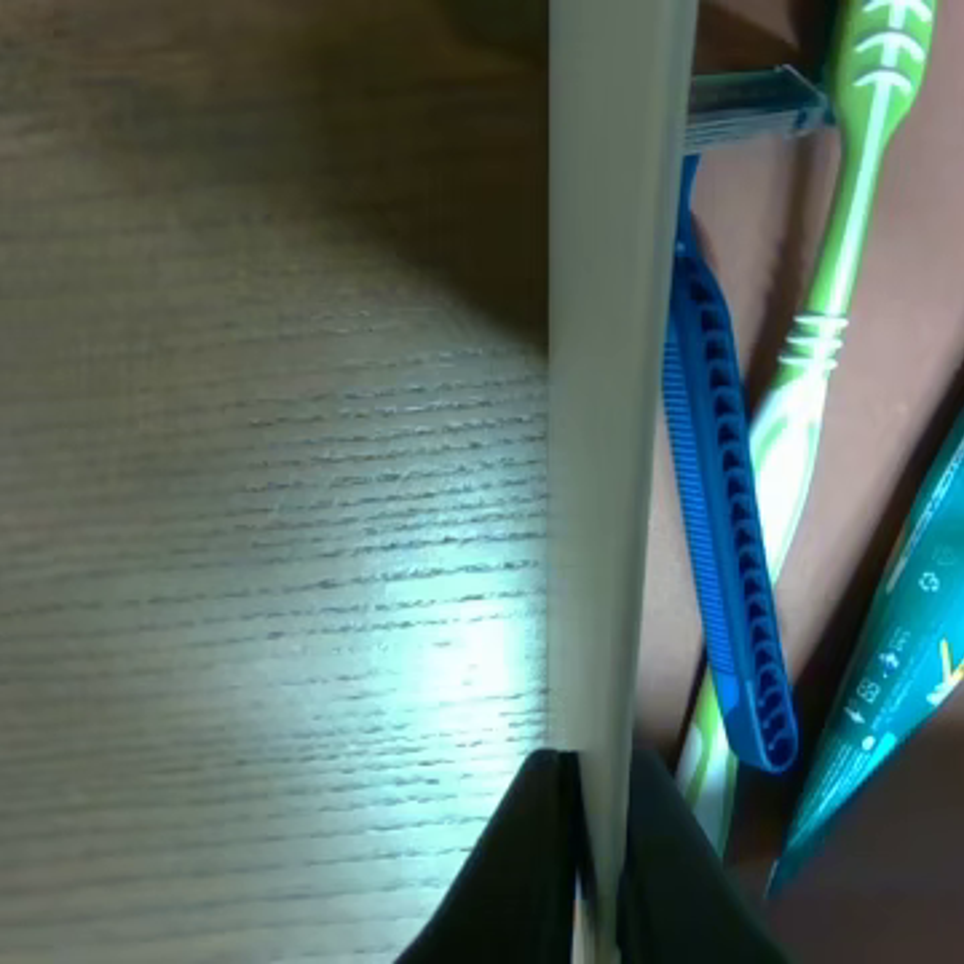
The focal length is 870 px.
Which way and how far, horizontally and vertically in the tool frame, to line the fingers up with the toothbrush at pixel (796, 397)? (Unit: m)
0.036 meters right / 0.024 meters up

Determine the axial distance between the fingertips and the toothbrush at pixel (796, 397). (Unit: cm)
5.9 centimeters

